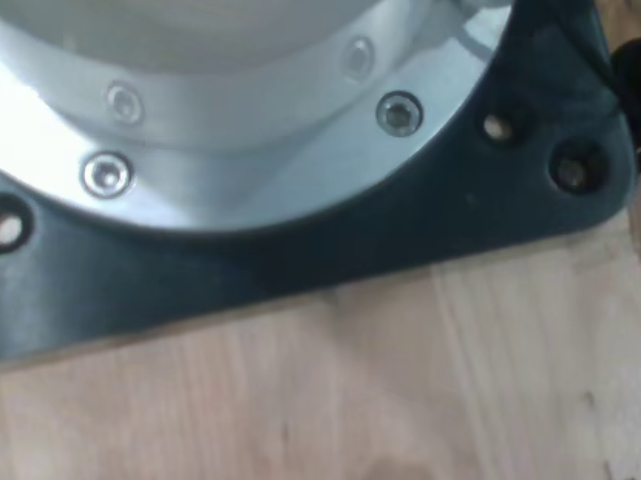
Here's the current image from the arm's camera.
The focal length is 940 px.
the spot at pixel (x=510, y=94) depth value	17.2 centimeters
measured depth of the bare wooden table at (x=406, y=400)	18.6 centimeters
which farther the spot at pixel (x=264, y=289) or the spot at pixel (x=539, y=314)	the spot at pixel (x=539, y=314)
